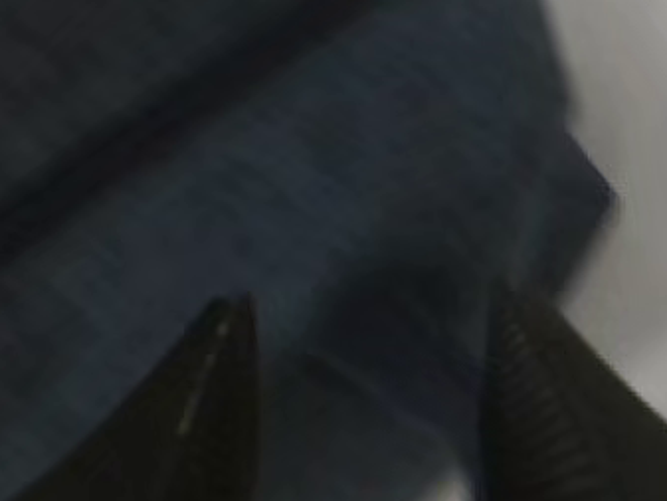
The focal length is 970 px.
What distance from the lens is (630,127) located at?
335mm

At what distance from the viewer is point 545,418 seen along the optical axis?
94mm

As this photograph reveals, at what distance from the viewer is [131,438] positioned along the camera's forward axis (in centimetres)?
8.8

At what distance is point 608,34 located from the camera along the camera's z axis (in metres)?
0.343

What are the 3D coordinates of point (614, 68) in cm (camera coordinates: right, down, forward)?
(10.1, -6.5, 34.1)

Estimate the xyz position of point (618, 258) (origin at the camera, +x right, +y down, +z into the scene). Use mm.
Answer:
(97, 3, 329)

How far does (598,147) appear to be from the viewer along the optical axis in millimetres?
339

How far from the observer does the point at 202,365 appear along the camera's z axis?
0.100 meters

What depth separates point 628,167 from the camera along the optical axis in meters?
0.334

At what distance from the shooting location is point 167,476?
82 millimetres

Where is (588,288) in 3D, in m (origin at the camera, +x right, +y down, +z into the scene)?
(0.087, 0.013, 0.331)

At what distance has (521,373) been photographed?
0.102m
